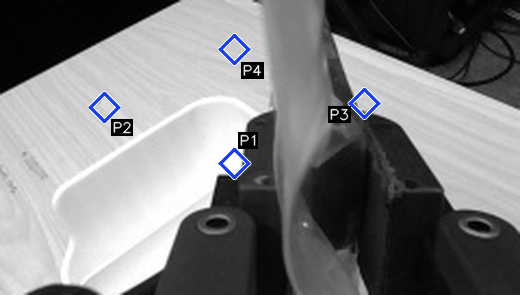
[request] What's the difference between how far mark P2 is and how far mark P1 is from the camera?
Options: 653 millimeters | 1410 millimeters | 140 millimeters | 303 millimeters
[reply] 140 millimeters
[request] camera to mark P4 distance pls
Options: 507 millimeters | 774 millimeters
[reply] 507 millimeters
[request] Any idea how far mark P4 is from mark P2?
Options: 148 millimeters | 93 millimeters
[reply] 148 millimeters
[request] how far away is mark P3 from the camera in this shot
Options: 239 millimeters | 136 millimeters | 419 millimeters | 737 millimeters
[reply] 419 millimeters
